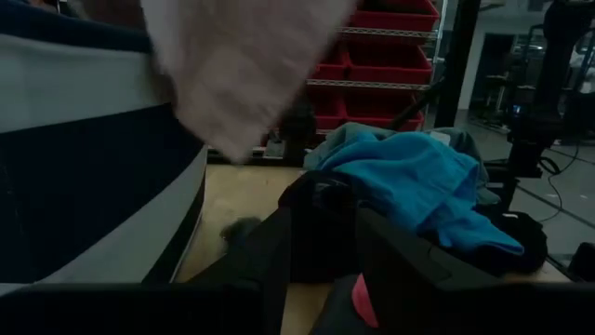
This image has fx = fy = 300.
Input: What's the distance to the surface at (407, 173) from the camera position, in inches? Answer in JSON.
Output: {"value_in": 14.6}
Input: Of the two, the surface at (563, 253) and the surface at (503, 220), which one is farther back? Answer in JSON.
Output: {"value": "surface at (563, 253)"}
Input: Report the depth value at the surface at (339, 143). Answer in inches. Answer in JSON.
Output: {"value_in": 23.9}
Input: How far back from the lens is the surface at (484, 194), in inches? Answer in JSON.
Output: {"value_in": 22.2}
